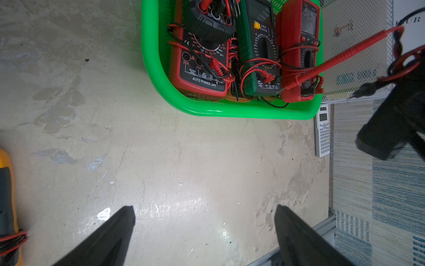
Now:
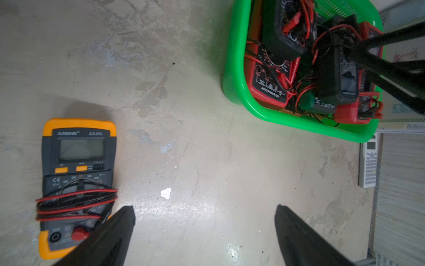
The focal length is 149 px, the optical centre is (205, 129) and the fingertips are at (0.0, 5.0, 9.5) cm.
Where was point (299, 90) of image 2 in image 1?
[242, 74]
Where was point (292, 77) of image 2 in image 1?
[228, 62]
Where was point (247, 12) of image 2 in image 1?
out of view
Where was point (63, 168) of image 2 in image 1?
out of view
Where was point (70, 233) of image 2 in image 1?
out of view
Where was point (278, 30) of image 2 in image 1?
[194, 8]
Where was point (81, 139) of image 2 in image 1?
out of view
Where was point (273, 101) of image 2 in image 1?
[210, 91]
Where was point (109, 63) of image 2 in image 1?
out of view
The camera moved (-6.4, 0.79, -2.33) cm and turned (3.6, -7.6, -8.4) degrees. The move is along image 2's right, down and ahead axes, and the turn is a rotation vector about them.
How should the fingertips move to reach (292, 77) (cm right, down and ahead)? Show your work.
In image 1: (228, 62)
Lens distortion: small
With the camera's turn undone = (228, 62) rotated by (-3.6, 7.6, 8.4) degrees = (257, 76)
Disparity in x = 257 - 292 = -35 px
Pixels from centre = 257 - 205 = 52 px
Depth = (focal length * move right - pixels from centre * move ahead) / disparity = (149 * (-6.4) - 52 * (-2.33)) / (-35) = (-953.6 - (-121.16)) / (-35) = -832.44 / (-35) = 23.8 cm
Right of the camera: about 14.0 cm
Down from the camera: about -7.7 cm
Offset = (right, down, depth) - fingertips = (14.0, -7.7, 23.8) - (0.0, 5.0, 9.5) = (14.0, -12.7, 14.3) cm
If I closed now, would that point be between the fingertips? no
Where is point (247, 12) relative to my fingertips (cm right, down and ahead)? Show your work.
In image 1: out of view, so can't triangulate
Depth: about 18.0 cm
Right of the camera: about 5.1 cm
Down from the camera: about -13.2 cm
Offset = (right, down, depth) - fingertips = (5.1, -13.2, 18.0) - (0.0, 5.0, 9.5) = (5.1, -18.2, 8.5) cm
If I closed now, would that point be between the fingertips? no
